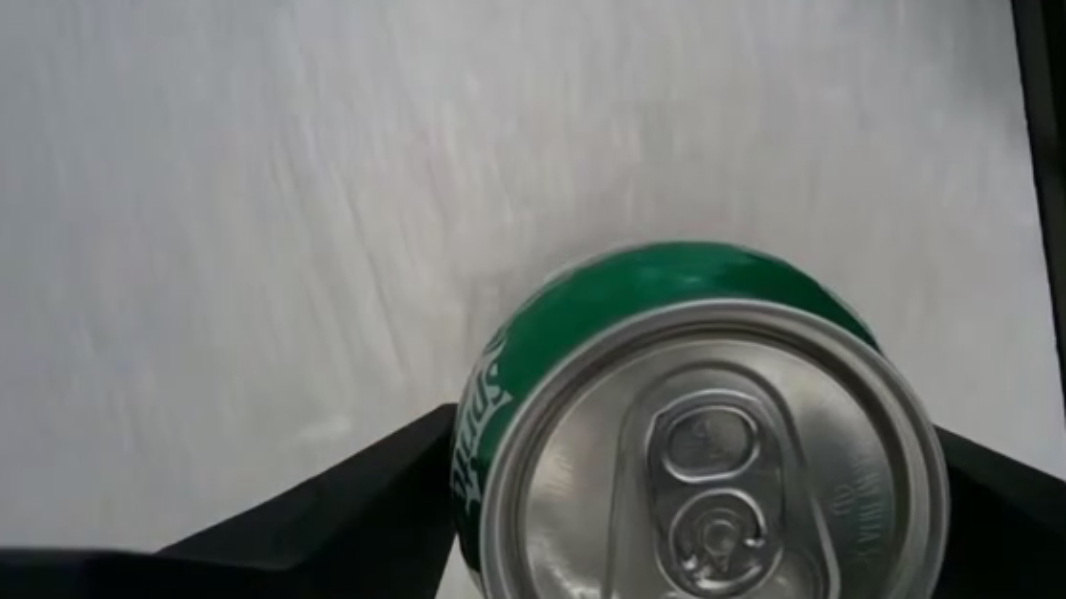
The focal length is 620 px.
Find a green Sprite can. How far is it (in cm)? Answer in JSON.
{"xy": [699, 485], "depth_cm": 6.5}
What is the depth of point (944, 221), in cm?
19.0
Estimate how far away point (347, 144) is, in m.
0.190
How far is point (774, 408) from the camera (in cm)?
6.6
